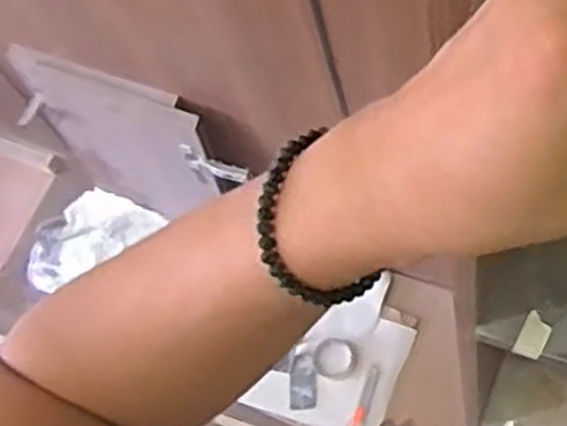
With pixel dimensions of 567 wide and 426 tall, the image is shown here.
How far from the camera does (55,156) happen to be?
1.955 metres

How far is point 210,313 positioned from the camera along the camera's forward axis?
32.5cm

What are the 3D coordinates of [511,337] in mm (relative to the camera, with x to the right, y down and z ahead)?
(209, 114, 732)

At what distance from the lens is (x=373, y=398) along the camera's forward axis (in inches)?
63.54

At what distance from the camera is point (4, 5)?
1.423 meters

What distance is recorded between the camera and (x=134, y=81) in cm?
146.3

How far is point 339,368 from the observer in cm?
166.1

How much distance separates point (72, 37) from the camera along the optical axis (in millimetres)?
1417

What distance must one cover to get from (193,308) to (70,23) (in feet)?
3.729

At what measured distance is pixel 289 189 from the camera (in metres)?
0.293

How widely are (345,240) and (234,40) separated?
0.938 metres

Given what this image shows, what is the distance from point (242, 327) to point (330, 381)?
1.361 meters

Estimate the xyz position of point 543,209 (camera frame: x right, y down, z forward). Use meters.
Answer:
(0.071, -0.001, 0.217)

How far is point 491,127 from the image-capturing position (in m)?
0.211

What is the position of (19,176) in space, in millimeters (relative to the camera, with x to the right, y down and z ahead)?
(-541, -70, 1989)
